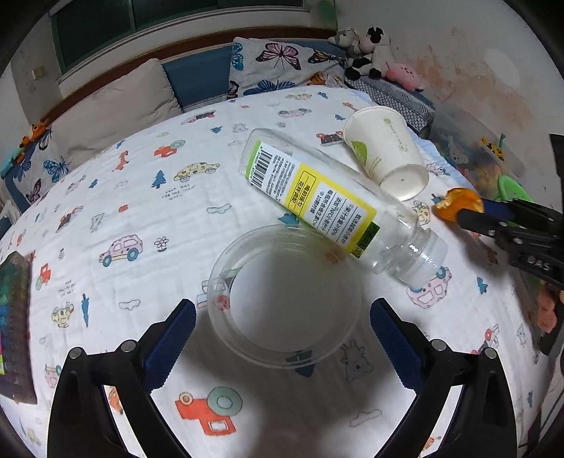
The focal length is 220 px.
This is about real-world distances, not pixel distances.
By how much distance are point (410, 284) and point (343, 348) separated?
60 millimetres

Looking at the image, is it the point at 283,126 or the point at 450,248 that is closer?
the point at 450,248

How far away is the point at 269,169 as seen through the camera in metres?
0.15

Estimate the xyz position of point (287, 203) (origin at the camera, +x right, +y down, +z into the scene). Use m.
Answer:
(0.004, -0.025, 0.148)

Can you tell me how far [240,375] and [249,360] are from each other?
0.038 ft

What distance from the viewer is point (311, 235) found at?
0.547 feet

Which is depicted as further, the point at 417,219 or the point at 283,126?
the point at 283,126

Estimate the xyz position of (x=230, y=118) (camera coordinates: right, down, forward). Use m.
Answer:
(-0.075, -0.178, 0.278)

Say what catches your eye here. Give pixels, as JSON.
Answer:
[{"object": "clear plastic bottle", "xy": [317, 197]}, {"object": "clear plastic lid", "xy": [286, 299]}]

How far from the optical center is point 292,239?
166mm

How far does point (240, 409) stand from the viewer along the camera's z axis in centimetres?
10.1

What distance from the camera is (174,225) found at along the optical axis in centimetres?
17.4

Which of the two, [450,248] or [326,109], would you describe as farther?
[326,109]

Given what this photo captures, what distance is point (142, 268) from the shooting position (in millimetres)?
152

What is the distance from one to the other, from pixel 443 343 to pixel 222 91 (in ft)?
3.65

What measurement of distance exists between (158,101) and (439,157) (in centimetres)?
96.3

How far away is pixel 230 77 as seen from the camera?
764 millimetres

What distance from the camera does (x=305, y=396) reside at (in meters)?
0.11
